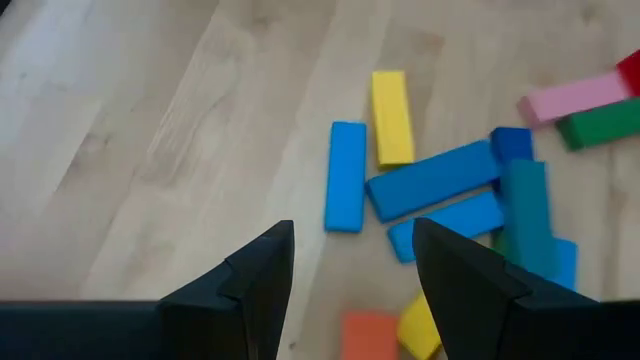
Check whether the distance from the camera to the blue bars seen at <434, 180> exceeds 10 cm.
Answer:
Yep
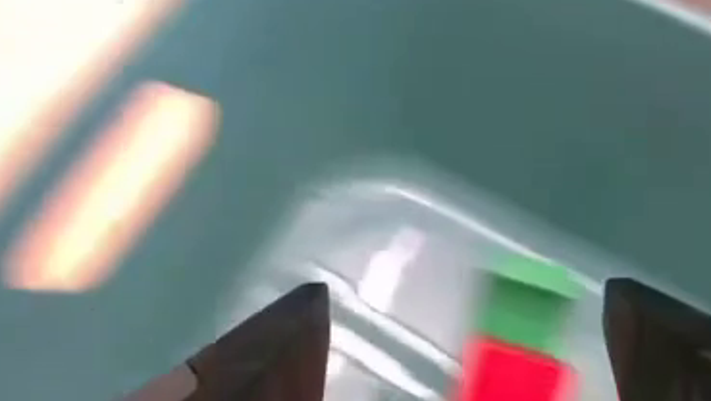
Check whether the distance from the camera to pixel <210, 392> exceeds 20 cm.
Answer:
Nope
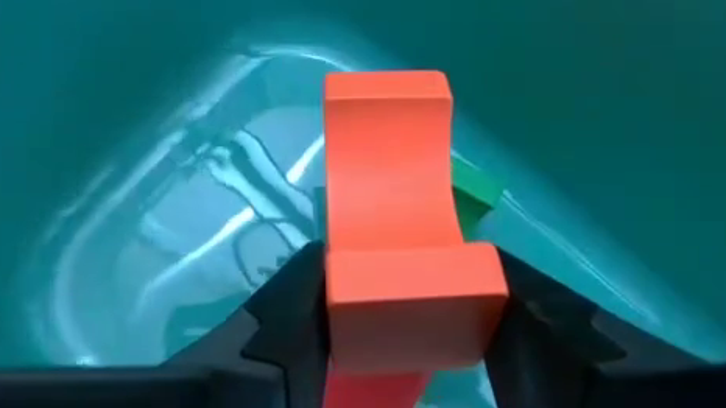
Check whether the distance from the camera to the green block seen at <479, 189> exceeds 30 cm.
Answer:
Nope
